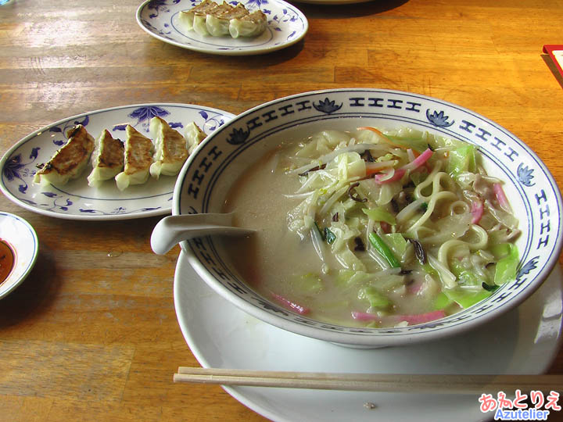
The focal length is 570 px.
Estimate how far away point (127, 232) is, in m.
0.408
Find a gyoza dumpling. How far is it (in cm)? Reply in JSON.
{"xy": [135, 159], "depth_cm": 46.1}
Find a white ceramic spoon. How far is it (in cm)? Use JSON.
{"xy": [191, 229], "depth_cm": 29.3}
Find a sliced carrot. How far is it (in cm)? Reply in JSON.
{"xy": [381, 136], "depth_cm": 37.5}
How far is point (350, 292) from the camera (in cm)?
31.9
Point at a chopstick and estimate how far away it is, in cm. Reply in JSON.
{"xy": [374, 382], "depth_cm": 27.6}
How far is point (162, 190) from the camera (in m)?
0.450
